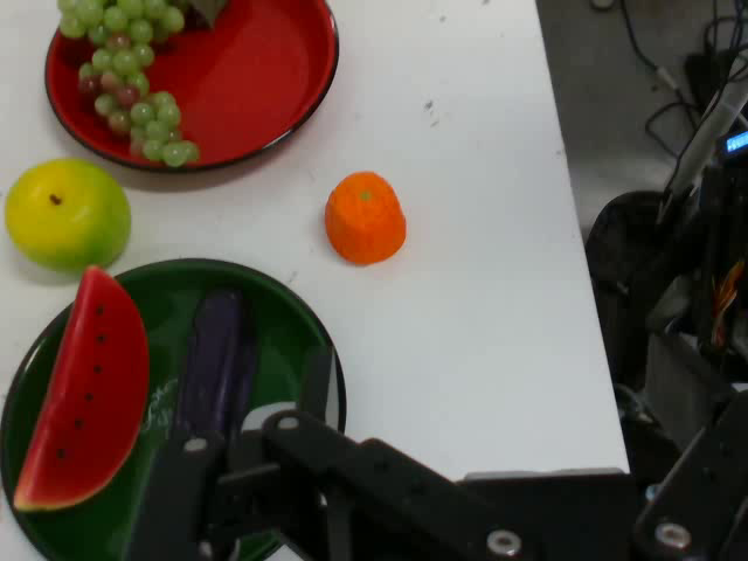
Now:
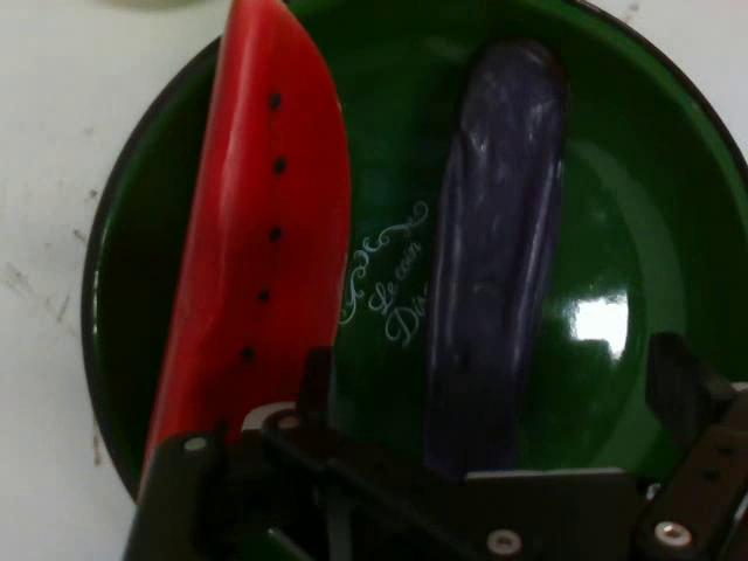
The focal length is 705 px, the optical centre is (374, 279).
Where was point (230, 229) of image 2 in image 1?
[74, 364]
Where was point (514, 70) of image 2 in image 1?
[220, 300]
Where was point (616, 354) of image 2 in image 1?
hidden
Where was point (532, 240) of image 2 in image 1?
[225, 371]
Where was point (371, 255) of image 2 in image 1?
[160, 395]
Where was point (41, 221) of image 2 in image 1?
out of view
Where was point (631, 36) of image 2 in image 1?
[270, 284]
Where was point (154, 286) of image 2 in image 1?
[40, 415]
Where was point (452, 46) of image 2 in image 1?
[199, 293]
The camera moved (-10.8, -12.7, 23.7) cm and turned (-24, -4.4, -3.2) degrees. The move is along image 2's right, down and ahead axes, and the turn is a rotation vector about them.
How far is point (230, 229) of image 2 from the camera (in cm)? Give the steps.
Match in image 1: (74, 364)
Lens distortion: small
With the camera's turn undone = (74, 364) rotated by (24, 4.4, 3.2) degrees = (129, 48)
Parallax in y = 48 - 229 = -181 px
Pixels from centre = 48 - 279 = -231 px
Depth = (focal length * move down - pixels from centre * move ahead) / parallax = (705 * (-12.7) - (-231) * 23.7) / (-181) = (-8953.5 - (-5474.7)) / (-181) = -3478.8 / (-181) = 19.2 cm
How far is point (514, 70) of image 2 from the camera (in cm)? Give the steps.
Match in image 1: (220, 300)
Lens distortion: small
With the camera's turn undone = (220, 300) rotated by (24, 4.4, 3.2) degrees = (274, -16)
Parallax in x = 274 - 514 = -240 px
Pixels from centre = 274 - 374 = -100 px
Depth = (focal length * move right - pixels from centre * move ahead) / parallax = (705 * (-10.8) - (-100) * 23.7) / (-240) = (-7614 - (-2370)) / (-240) = -5244 / (-240) = 21.9 cm
